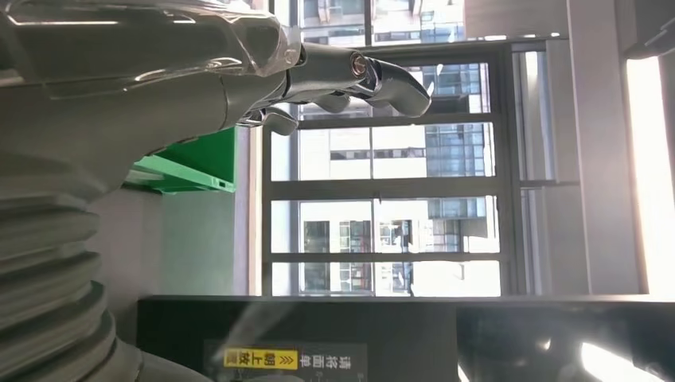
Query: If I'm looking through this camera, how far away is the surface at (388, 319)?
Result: roughly 36.3cm
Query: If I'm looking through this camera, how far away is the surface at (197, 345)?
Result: roughly 38.9cm
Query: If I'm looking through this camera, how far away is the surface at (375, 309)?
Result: roughly 36.5cm
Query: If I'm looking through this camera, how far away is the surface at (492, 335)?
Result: roughly 34.7cm
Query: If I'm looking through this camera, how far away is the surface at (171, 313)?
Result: roughly 39.5cm
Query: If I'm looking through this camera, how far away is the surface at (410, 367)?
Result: roughly 35.2cm
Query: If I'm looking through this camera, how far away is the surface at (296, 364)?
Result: roughly 37.0cm
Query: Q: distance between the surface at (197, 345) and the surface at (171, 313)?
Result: roughly 4.8cm
